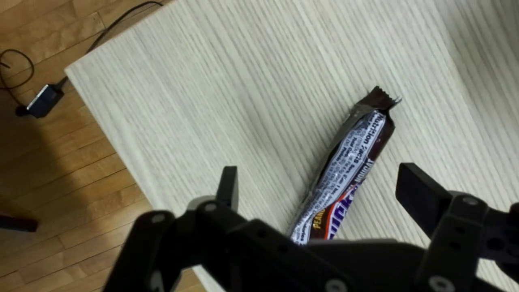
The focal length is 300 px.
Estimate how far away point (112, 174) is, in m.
0.905
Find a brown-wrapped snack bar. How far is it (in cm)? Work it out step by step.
Location: (344, 170)
Opposite edges: (327, 158), (364, 179)
Span in pixels = sqrt((364 - 327)**2 + (179 - 158)**2) = 43 px
Physical span ~ 2.5 cm
Depth = focal length * physical span / span in pixels = 300 * 2.5 / 43 = 17.4 cm
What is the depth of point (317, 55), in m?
0.197
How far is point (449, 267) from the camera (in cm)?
7.6
